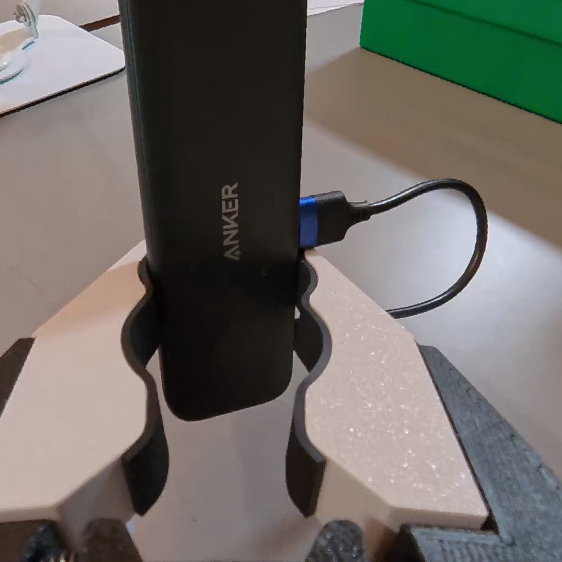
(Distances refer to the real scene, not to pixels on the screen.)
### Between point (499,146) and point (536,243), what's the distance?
10.1 cm

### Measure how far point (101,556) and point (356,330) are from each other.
6.3 cm

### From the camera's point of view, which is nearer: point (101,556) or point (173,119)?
point (101,556)

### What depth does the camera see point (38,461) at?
6.5 cm

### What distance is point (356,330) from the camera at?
9.8 cm

